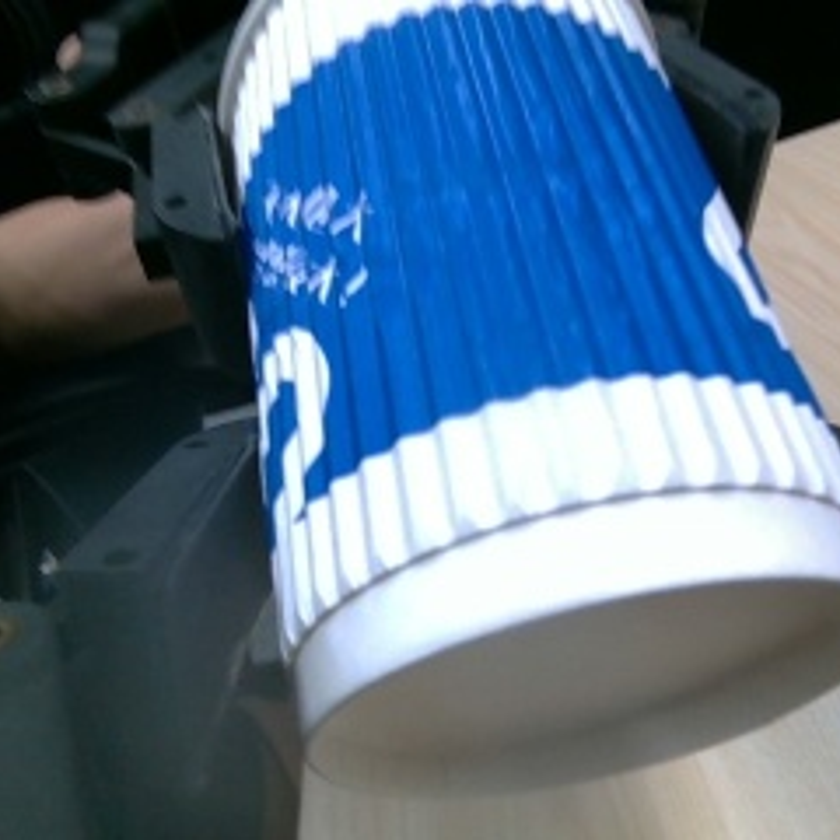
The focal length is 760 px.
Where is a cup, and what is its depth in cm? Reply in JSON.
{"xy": [579, 579], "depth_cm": 6.1}
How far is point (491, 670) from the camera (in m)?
0.058
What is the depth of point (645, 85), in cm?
8.2
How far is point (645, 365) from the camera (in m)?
0.071
